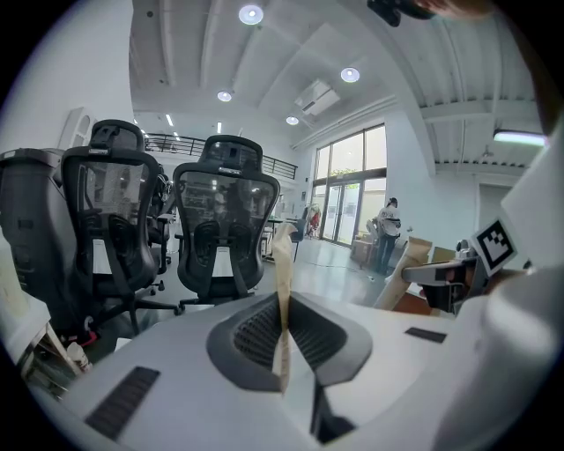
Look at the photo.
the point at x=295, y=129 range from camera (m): 5.6
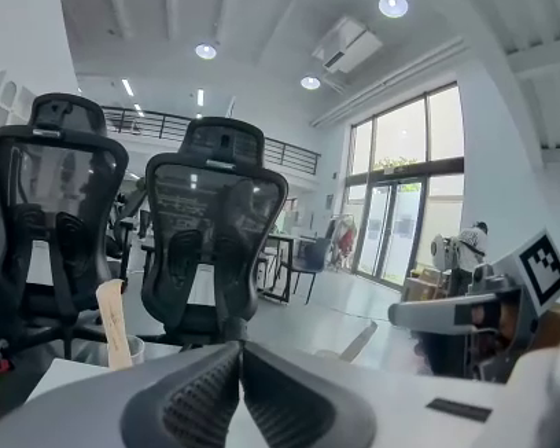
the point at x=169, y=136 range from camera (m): 5.1
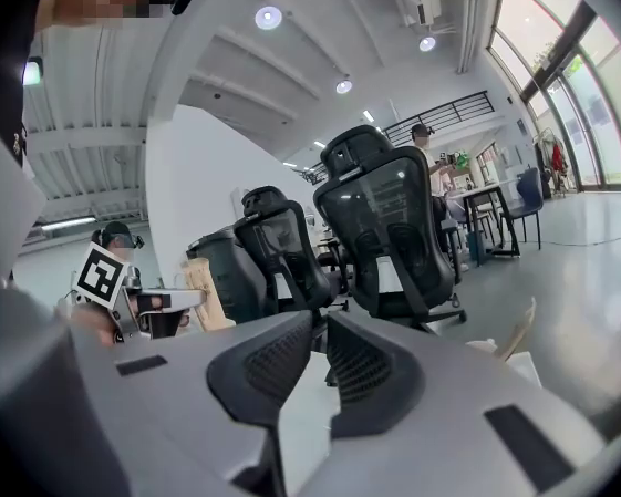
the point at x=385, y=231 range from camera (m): 0.7
